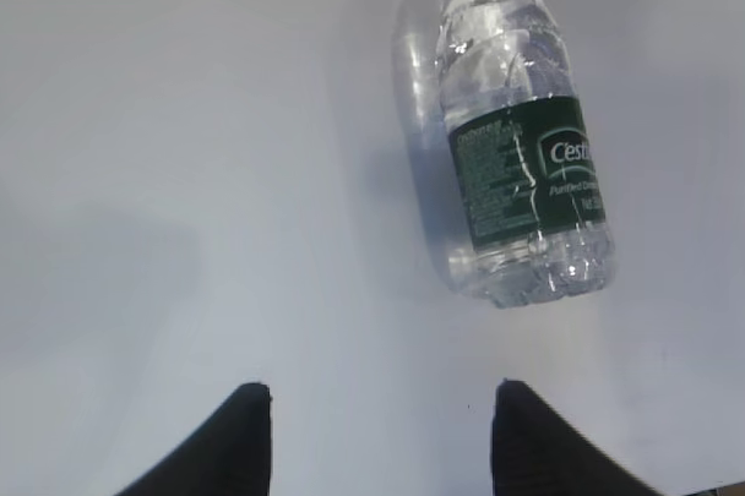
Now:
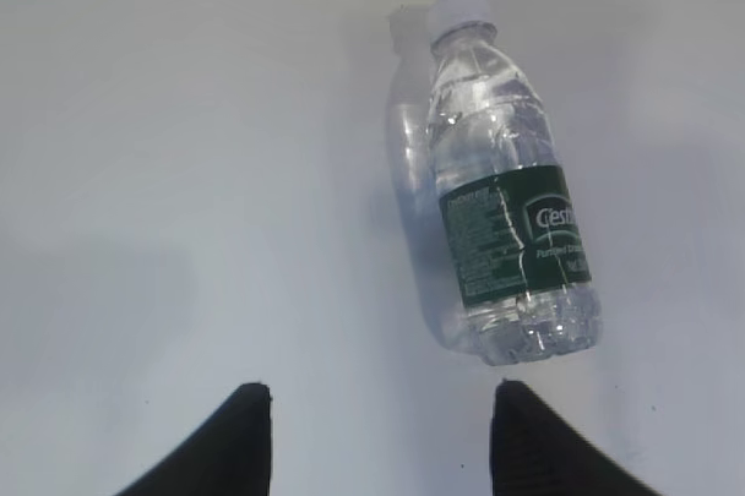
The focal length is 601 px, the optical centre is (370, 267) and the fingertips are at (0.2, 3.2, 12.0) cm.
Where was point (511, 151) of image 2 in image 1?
[525, 81]
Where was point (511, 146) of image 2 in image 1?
[525, 76]
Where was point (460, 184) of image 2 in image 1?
[470, 118]
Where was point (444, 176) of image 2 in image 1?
[453, 112]
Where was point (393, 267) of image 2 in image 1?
[400, 207]
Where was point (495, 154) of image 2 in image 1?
[508, 86]
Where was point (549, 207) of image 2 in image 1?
[564, 141]
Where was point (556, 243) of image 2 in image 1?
[571, 179]
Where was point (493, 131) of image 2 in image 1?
[506, 60]
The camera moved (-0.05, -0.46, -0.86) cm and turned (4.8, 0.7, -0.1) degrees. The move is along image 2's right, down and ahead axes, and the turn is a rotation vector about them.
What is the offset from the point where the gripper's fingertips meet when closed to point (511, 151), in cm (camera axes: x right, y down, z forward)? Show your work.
Match in image 1: (525, 81)
Lens distortion: small
Corrected for the turn = (525, 81) rotated by (-4.8, -0.7, 0.1) degrees = (514, 136)
Disparity in y = 136 - 151 = -15 px
Pixels from centre = 136 - 267 = -131 px
Depth = (focal length * move down - pixels from centre * move ahead) / disparity = (601 * (-0.46) - (-131) * (-0.86)) / (-15) = (-276.46 - 112.66) / (-15) = -389.12 / (-15) = 25.9 cm
Right of the camera = (x - centre x) * depth / focal length = (511 - 370) * 25.9 / 601 = 6.1 cm
Down from the camera = (y - centre y) * depth / focal length = (151 - 267) * 25.9 / 601 = -5.0 cm
From the fingertips = (right, down, depth) - fingertips = (6.1, -5.0, 25.9) - (0.2, 3.2, 12.0) = (5.9, -8.2, 13.9) cm
Is that point where the fingertips would close? no
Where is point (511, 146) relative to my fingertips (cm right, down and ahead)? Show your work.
Match in image 1: (525, 76)
Lens distortion: small
Corrected for the turn = (525, 76) rotated by (-4.8, -0.7, 0.1) degrees = (514, 131)
Disparity in y = 131 - 146 = -15 px
Pixels from centre = 131 - 267 = -136 px
Depth = (focal length * move down - pixels from centre * move ahead) / disparity = (601 * (-0.46) - (-136) * (-0.86)) / (-15) = (-276.46 - 116.96) / (-15) = -393.42 / (-15) = 26.2 cm
Right of the camera = (x - centre x) * depth / focal length = (511 - 370) * 26.2 / 601 = 6.1 cm
Down from the camera = (y - centre y) * depth / focal length = (146 - 267) * 26.2 / 601 = -5.3 cm
From the fingertips = (right, down, depth) - fingertips = (6.1, -5.3, 26.2) - (0.2, 3.2, 12.0) = (5.9, -8.5, 14.2) cm
Is that point where the fingertips would close? no
